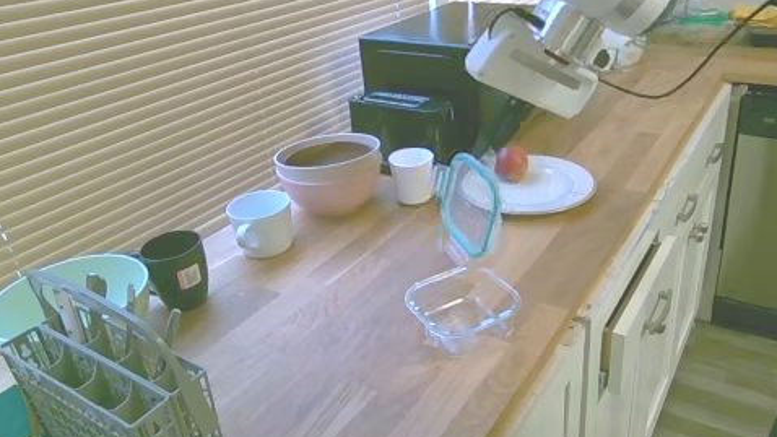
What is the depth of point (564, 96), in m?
0.845
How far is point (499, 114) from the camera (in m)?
0.826
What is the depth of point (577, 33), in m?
0.757
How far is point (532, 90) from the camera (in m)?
0.809
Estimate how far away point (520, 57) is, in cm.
77.1
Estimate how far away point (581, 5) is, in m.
0.672
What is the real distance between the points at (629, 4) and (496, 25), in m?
0.154
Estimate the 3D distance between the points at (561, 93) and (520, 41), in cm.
11.7
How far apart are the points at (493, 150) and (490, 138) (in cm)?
1.8
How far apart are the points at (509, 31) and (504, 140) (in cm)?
16.1
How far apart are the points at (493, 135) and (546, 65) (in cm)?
11.2
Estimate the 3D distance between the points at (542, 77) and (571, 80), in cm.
5.4
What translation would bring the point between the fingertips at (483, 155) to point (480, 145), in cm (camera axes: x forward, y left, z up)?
-0.6, 0.5, 1.3
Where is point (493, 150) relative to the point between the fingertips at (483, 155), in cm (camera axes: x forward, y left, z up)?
-1.2, -1.2, 0.6
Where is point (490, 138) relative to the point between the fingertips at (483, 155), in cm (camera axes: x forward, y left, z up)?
-2.2, -0.7, 2.0
